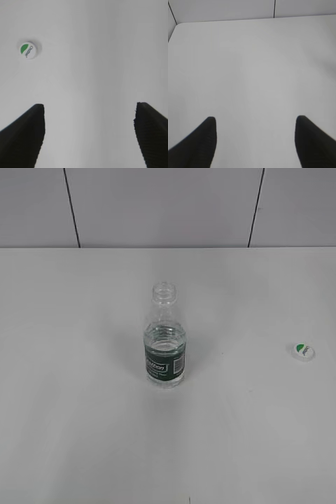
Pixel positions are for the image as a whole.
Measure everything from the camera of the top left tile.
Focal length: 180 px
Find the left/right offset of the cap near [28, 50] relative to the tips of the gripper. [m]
left: 0.106 m
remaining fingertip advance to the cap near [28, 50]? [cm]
about 20.8 cm
